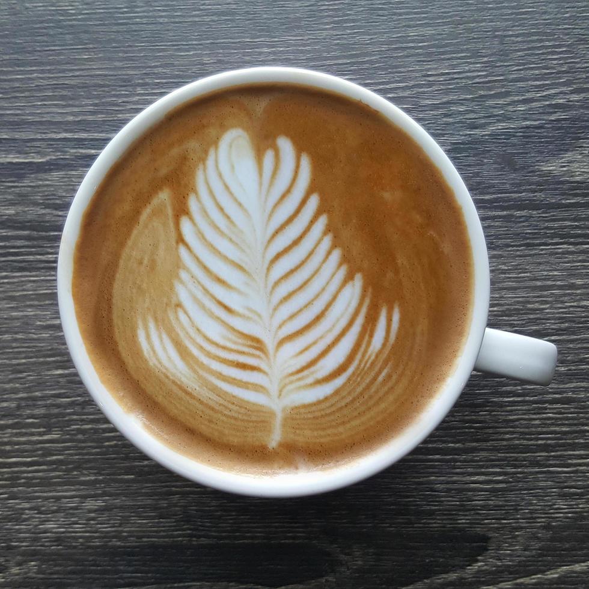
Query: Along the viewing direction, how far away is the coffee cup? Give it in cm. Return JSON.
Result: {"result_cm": 22.0}
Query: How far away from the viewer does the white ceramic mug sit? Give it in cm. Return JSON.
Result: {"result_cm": 22.0}
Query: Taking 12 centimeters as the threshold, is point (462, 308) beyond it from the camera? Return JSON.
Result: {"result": true}
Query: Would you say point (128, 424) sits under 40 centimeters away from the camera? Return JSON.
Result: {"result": true}
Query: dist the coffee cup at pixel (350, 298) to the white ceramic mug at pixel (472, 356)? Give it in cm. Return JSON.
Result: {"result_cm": 3.3}
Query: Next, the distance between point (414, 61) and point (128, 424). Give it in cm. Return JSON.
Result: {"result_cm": 12.4}
